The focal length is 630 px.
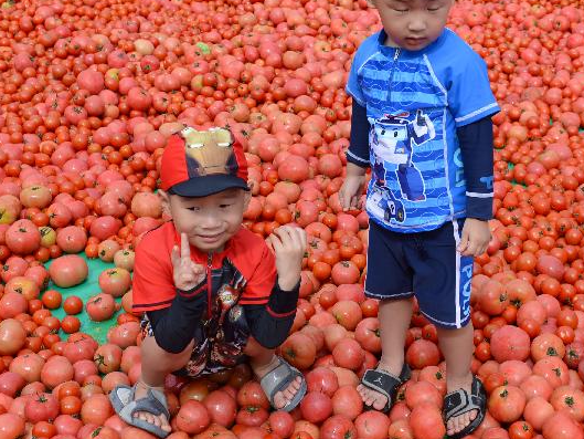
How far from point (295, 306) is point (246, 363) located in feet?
2.72

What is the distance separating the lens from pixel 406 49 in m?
2.64

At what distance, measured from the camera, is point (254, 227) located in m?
4.95

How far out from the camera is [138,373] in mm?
3690

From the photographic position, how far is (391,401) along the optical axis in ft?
11.6

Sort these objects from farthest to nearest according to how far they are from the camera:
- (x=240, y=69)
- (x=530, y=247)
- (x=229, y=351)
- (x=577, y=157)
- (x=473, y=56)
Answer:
1. (x=240, y=69)
2. (x=577, y=157)
3. (x=530, y=247)
4. (x=229, y=351)
5. (x=473, y=56)

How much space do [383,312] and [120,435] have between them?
4.82ft

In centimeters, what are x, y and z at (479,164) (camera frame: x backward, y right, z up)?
(-268, 82, 24)

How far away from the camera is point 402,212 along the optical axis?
9.59 feet

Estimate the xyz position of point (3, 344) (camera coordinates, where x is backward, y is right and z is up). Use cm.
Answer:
(-398, -169, -73)

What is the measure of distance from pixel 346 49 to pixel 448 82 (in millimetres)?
4333

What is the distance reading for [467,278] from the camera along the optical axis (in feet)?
9.91

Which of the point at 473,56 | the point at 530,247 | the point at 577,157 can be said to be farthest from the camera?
the point at 577,157

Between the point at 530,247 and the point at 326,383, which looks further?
the point at 530,247

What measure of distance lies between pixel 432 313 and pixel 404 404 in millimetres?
674

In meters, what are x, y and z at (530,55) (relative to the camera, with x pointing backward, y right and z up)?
(-6.51, 2.56, 1.76)

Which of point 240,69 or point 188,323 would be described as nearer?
point 188,323

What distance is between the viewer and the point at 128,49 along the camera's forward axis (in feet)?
21.9

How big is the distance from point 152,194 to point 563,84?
4.08 meters

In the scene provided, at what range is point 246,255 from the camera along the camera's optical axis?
3.02 meters

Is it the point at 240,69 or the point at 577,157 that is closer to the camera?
the point at 577,157

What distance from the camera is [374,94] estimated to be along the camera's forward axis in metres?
2.79

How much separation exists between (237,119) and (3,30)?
304 cm
